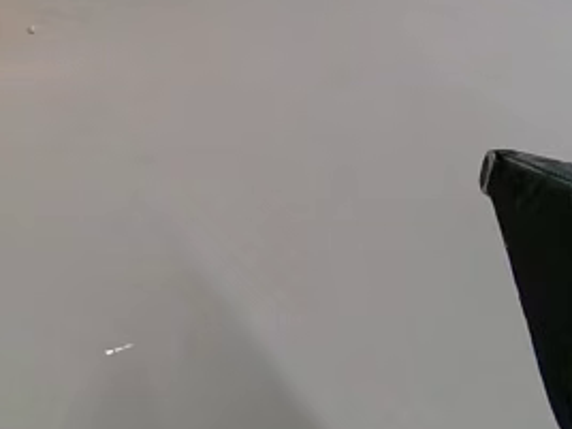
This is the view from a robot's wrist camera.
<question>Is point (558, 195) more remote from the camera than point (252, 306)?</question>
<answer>No.</answer>
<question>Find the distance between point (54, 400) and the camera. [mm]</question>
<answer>124</answer>
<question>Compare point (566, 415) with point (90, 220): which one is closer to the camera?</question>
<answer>point (566, 415)</answer>
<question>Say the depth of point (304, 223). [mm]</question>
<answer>155</answer>
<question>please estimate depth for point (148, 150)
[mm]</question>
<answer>162</answer>
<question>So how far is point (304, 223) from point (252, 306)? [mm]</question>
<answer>21</answer>
